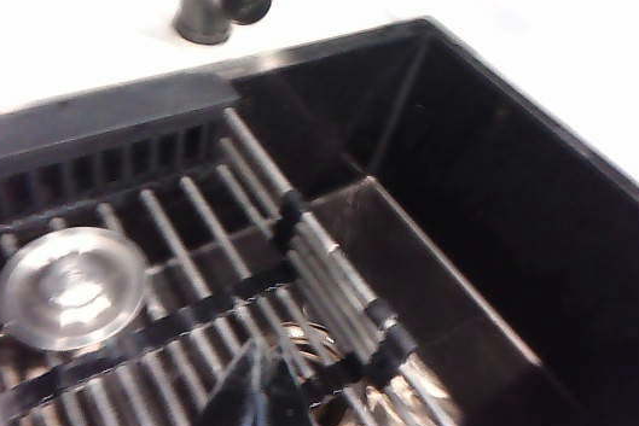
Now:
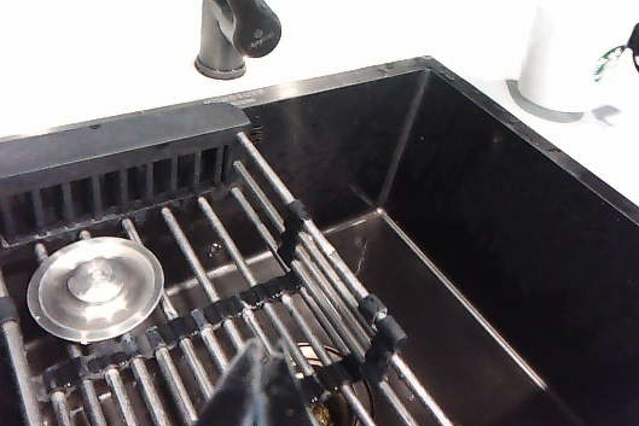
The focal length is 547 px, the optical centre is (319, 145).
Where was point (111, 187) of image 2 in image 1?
[85, 169]
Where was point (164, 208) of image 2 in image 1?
[145, 190]
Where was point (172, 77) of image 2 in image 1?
[149, 42]
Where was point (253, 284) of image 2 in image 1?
[245, 276]
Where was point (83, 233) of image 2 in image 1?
[55, 220]
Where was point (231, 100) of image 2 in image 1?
[216, 70]
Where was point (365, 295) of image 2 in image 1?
[371, 299]
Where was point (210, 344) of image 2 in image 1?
[202, 344]
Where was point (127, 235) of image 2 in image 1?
[105, 223]
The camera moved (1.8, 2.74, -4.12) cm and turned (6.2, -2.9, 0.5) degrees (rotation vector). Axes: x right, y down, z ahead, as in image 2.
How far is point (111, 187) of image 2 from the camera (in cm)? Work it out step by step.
Same point in image 1: (85, 169)
Lens distortion: small
Without the rotation = (85, 169) rotated by (-6.2, 2.9, -0.5) degrees = (115, 230)
Disparity in y = 230 − 187 = 43 px
Pixels from centre = 230 − 145 = 85 px
Depth = (focal length × move down − pixels from centre × move ahead) / disparity = (547 × 2.74 − 85 × (-4.12)) / 43 = (1498.78 − (-350.2)) / 43 = 1848.98 / 43 = 43.0 cm
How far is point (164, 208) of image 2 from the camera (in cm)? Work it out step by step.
Same point in image 1: (145, 190)
Lens distortion: small
Without the rotation = (145, 190) rotated by (-6.2, 2.9, -0.5) degrees = (173, 251)
Disparity in y = 251 − 208 = 43 px
Pixels from centre = 251 − 145 = 106 px
Depth = (focal length × move down − pixels from centre × move ahead) / disparity = (547 × 2.74 − 106 × (-4.12)) / 43 = (1498.78 − (-436.72)) / 43 = 1935.5 / 43 = 45.0 cm
